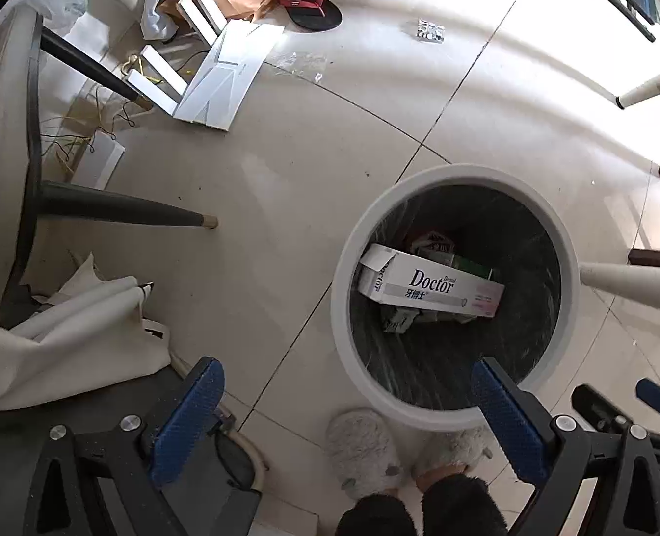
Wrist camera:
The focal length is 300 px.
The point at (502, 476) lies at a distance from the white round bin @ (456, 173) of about 73.2 centimetres.
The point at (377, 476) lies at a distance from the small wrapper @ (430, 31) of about 87.9 centimetres.
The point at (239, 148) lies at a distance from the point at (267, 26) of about 28.1 centimetres.
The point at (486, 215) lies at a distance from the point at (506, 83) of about 40.3 centimetres.
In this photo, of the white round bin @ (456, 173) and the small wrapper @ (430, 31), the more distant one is the small wrapper.
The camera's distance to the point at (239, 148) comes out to 49.4 centimetres.
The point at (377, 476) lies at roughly 45.3 centimetres from the camera.
